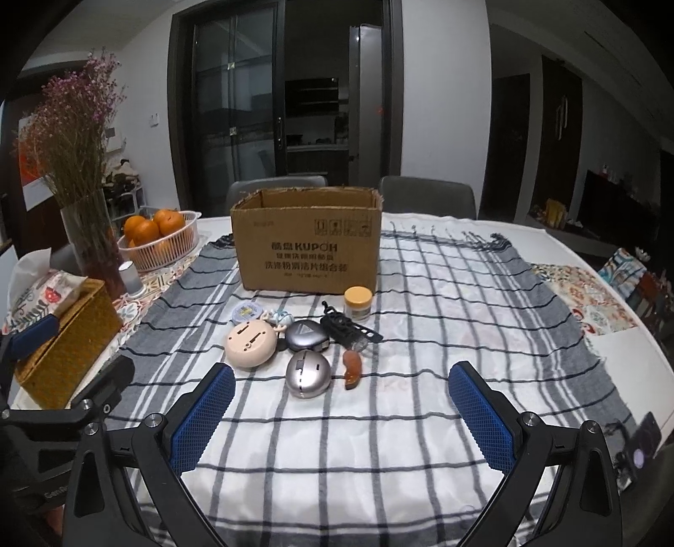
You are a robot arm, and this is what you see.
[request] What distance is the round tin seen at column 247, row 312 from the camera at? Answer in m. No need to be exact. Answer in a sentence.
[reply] The distance between the lens and the round tin seen at column 247, row 312 is 0.37 m.
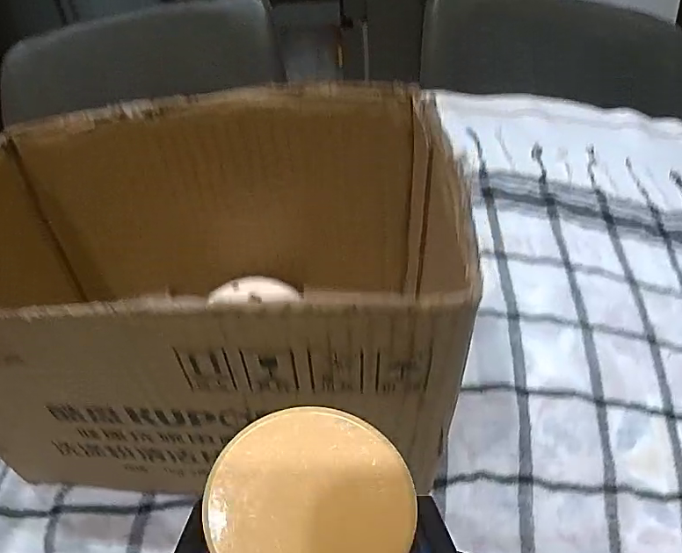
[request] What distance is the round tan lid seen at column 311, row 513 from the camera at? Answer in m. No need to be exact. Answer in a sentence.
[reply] The distance between the lens and the round tan lid seen at column 311, row 513 is 0.09 m.
